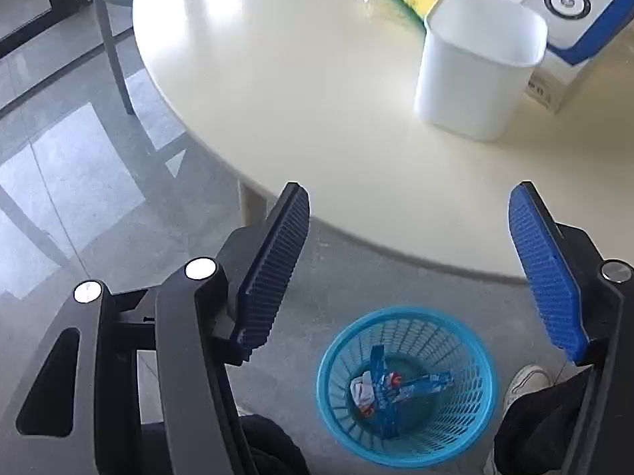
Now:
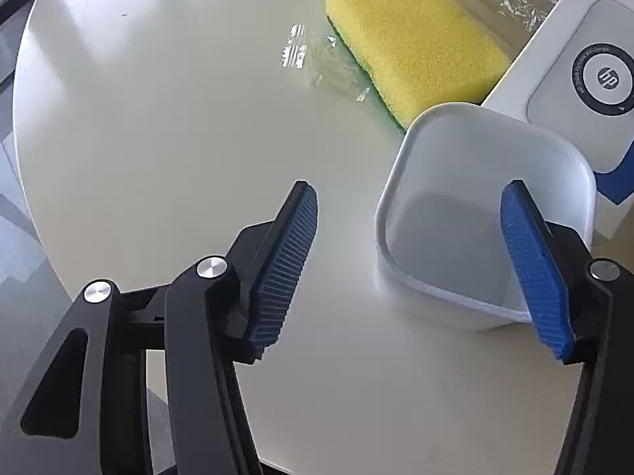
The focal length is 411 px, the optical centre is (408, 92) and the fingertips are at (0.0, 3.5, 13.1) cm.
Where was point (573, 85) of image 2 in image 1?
[544, 3]
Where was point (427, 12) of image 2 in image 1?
out of view
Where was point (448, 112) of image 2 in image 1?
out of view
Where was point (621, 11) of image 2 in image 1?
out of view
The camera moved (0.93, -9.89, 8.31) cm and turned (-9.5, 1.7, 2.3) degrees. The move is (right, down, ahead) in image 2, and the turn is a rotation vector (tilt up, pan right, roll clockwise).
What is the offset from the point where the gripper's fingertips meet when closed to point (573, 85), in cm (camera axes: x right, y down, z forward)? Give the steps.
In image 1: (544, 3)
Lens distortion: small
Without the rotation = (544, 3) rotated by (9.5, -1.7, -2.3) degrees = (532, -76)
Disparity in y = -76 − 85 = -161 px
Pixels from centre = -76 − 92 = -168 px
Depth = (focal length × move down − pixels from centre × move ahead) / disparity = (411 × (-9.89) − (-168) × 8.31) / (-161) = (-4064.79 − (-1396.08)) / (-161) = -2668.71 / (-161) = 16.6 cm
Right of the camera ≈ 7.0 cm
Down from the camera ≈ -0.3 cm
Offset = (right, down, depth) − fingertips = (7.0, -0.3, 16.6) − (0.0, 3.5, 13.1) = (7.0, -3.8, 3.5) cm
Between the fingers? no
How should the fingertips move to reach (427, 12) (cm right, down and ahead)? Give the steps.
In image 1: out of view, so can't triangulate
Estimated depth ≈ 19.5 cm
Right of the camera = (x − centre x) × depth / focal length = (427 − 408) × 19.5 / 411 = 0.9 cm
Down from the camera = (y − centre y) × depth / focal length = (12 − 92) × 19.5 / 411 = -3.8 cm
Offset = (right, down, depth) − fingertips = (0.9, -3.8, 19.5) − (0.0, 3.5, 13.1) = (0.9, -7.3, 6.4) cm
Between the fingers? no
